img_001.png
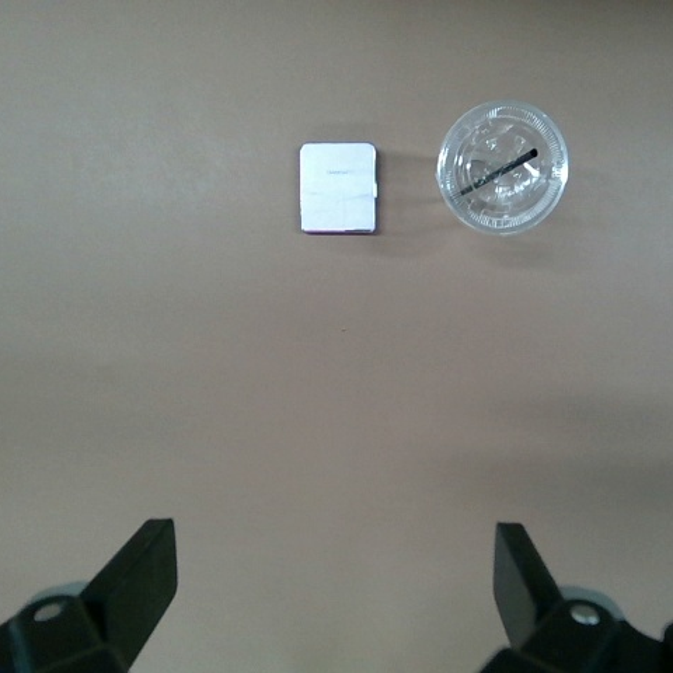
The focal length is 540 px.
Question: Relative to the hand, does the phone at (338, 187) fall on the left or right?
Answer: left

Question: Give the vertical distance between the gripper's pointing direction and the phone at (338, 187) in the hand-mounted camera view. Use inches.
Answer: 6.5 inches up

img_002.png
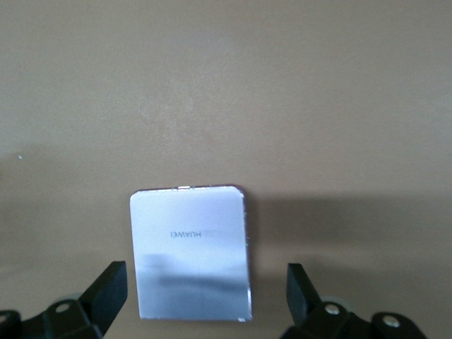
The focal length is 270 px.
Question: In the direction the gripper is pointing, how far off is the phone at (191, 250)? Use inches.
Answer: 0.6 inches

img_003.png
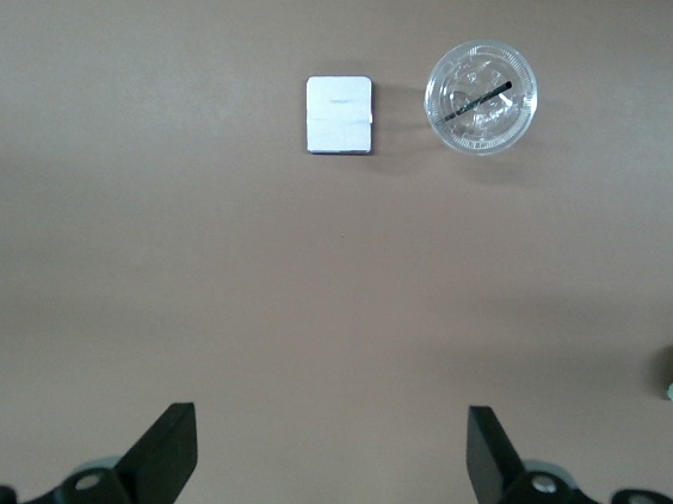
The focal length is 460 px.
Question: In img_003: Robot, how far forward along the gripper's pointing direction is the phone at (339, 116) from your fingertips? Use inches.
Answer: 15.6 inches

